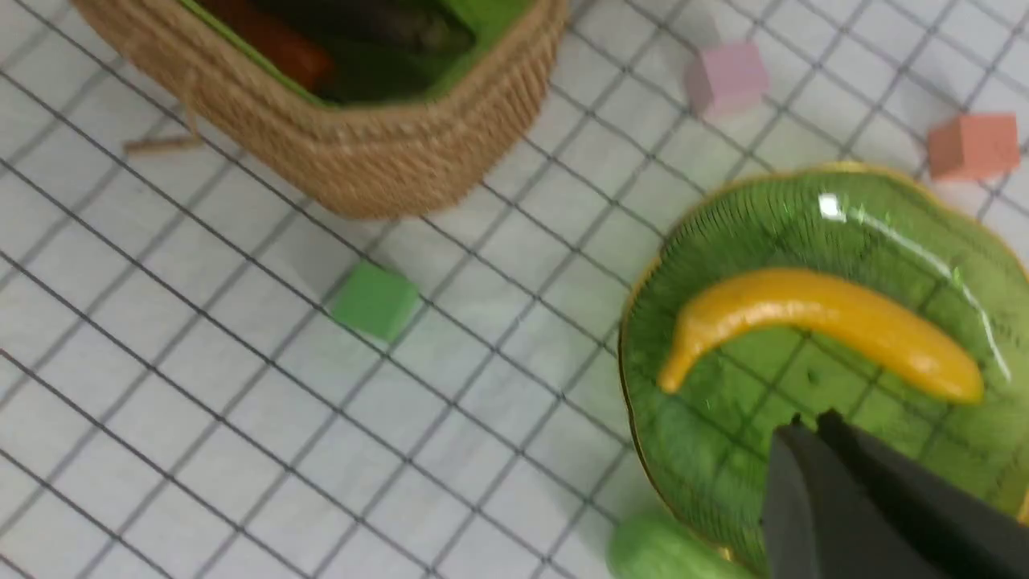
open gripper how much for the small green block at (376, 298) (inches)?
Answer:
1.5 inches
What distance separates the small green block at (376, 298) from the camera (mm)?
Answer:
387 millimetres
